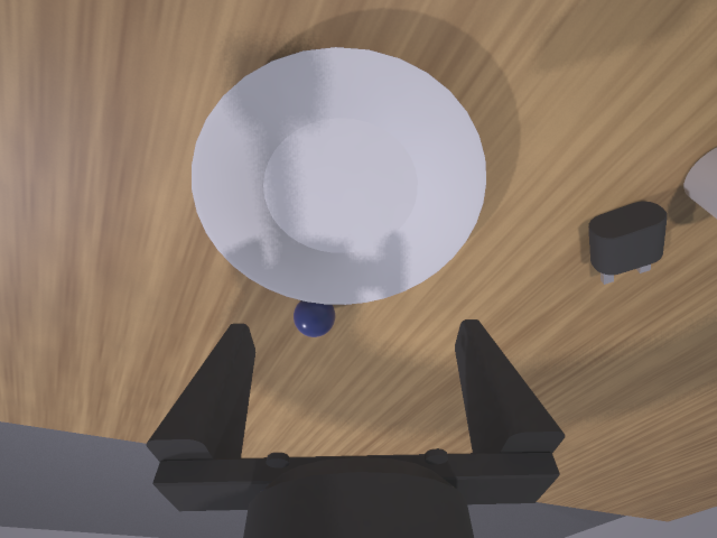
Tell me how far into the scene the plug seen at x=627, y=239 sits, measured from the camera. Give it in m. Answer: Close to 0.221m.
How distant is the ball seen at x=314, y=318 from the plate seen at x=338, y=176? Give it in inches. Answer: It's about 3.7in.
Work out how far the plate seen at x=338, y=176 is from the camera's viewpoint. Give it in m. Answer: Somewhere near 0.206m.
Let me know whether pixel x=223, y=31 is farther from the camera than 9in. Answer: no
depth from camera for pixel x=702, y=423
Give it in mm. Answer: It's roughly 444mm from the lens.
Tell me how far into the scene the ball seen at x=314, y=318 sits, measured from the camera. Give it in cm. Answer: 25.0cm.
